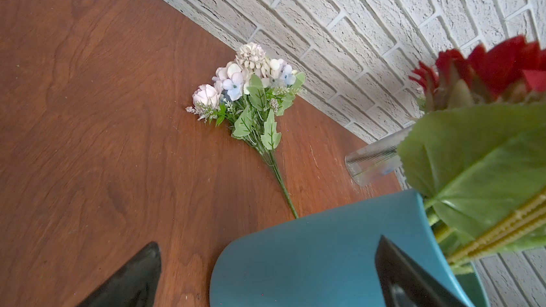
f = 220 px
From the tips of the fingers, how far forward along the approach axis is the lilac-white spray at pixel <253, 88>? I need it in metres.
About 0.266 m.
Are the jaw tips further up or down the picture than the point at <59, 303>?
In the picture, the jaw tips appear further up.
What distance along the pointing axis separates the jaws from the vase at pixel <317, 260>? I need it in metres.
0.033 m along the approach axis.
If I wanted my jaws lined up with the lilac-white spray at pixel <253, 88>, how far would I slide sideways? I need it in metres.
0.026 m left, roughly.
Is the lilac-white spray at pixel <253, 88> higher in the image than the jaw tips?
Yes.
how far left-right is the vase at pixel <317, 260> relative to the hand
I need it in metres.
It comes to 0.033 m right.
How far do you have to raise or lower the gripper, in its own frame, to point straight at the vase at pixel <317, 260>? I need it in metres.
I'd say 0.059 m down.
